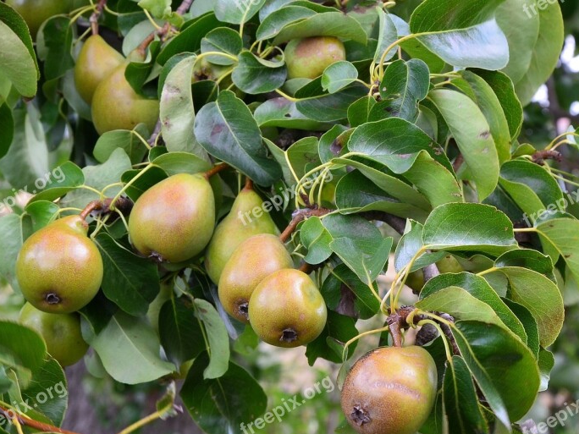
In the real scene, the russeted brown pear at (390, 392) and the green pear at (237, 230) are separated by 0.19 m, point to point.
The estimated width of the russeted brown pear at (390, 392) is 0.06 m.
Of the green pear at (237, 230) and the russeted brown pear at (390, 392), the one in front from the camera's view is the russeted brown pear.
